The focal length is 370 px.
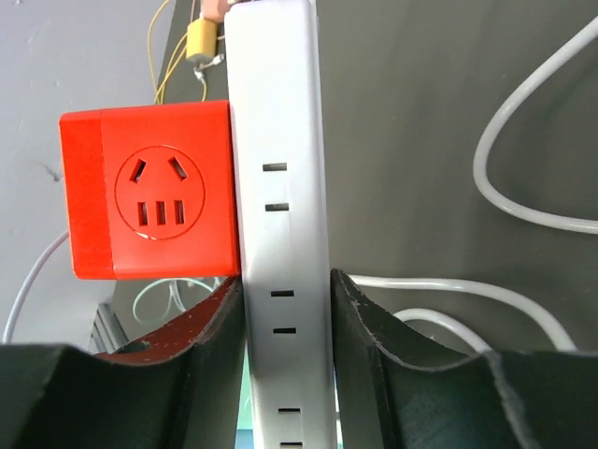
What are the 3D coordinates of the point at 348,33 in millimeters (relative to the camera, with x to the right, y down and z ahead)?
(42, -164, 307)

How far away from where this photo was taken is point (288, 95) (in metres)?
0.112

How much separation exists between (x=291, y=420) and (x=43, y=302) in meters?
0.759

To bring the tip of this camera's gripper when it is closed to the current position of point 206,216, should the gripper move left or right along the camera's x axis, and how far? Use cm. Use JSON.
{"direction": "left", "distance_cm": 2.7}

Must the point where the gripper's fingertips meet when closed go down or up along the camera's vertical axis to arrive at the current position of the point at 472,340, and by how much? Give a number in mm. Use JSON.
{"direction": "down", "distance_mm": 45}

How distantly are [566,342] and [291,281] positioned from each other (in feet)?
0.465

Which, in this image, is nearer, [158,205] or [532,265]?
[158,205]

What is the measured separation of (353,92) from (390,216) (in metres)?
0.110

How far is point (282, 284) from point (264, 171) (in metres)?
0.038

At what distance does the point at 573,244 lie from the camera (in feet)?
0.599

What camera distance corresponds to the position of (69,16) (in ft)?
1.879

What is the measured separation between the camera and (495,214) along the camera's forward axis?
0.693 feet

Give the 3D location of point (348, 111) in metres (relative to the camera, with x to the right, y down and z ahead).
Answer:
(0.041, -0.095, 0.300)

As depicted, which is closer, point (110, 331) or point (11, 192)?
point (11, 192)

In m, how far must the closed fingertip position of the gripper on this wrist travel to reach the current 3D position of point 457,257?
0.127

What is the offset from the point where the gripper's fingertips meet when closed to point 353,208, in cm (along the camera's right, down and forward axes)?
(4.7, -3.5, 14.0)

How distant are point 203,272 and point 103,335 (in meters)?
0.727

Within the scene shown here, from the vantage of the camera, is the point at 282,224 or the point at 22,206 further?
the point at 22,206

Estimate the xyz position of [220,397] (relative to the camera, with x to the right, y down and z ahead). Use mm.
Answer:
(-20, 43, 92)

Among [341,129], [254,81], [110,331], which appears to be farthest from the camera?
[110,331]

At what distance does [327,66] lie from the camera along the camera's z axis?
0.323m

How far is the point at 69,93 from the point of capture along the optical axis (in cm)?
60.8

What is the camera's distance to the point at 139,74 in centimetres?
66.1

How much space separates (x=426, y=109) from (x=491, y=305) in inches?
5.25

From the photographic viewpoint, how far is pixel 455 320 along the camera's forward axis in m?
0.221

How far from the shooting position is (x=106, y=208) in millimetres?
121

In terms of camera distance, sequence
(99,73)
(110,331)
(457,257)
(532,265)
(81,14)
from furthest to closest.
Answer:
(110,331) > (99,73) > (81,14) > (457,257) > (532,265)
